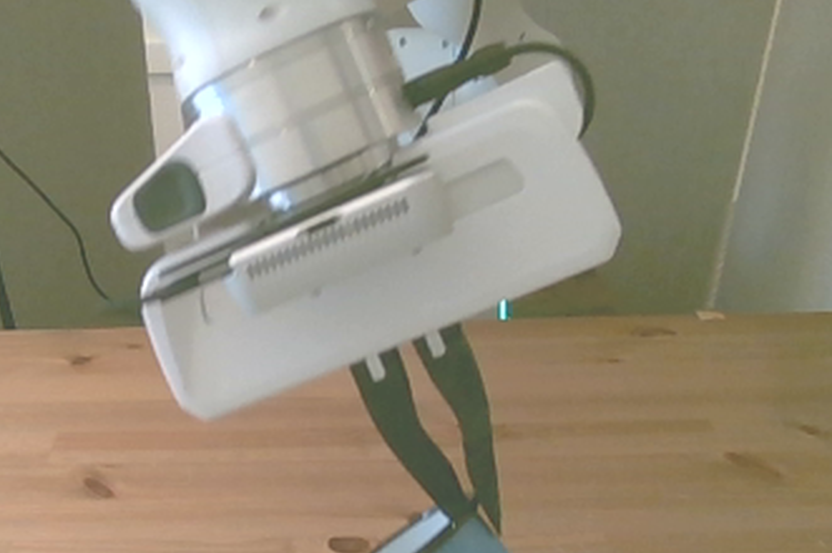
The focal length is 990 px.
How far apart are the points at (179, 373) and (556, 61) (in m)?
0.198
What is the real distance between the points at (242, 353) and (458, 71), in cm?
14.3
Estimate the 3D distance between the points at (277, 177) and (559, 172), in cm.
10.8
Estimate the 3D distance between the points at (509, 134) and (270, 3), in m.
0.102
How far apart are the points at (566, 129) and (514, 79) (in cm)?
3.0
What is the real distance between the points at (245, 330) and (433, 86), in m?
0.124
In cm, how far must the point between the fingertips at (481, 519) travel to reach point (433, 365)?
7.9
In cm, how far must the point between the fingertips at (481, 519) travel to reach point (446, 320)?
9.7
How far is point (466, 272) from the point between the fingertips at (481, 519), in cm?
11.8
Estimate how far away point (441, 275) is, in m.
0.402
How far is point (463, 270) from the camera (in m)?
0.400
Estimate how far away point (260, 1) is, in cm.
36.0
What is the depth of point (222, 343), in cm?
42.4
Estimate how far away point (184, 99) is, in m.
0.388
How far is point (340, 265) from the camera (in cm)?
40.7
